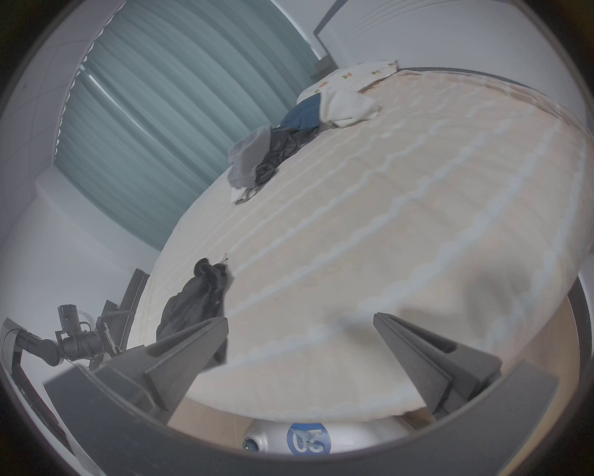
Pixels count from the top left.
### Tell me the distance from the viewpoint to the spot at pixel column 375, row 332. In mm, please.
About 116 mm

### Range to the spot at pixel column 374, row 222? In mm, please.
About 175 mm

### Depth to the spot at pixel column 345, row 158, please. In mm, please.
About 282 mm

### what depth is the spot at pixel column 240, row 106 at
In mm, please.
About 1165 mm

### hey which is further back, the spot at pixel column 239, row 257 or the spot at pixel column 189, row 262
The spot at pixel column 189, row 262

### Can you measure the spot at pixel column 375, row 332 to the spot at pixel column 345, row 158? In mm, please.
About 286 mm

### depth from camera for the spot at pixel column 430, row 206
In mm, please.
About 139 mm

